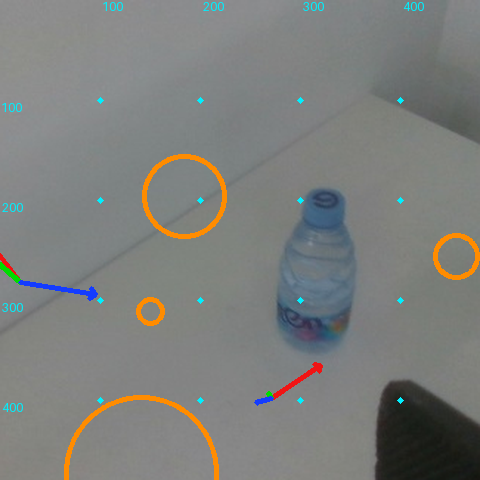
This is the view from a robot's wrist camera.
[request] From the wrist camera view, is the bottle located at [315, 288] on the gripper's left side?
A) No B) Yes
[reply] A)
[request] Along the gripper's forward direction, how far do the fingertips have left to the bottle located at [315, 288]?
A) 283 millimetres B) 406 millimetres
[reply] B)
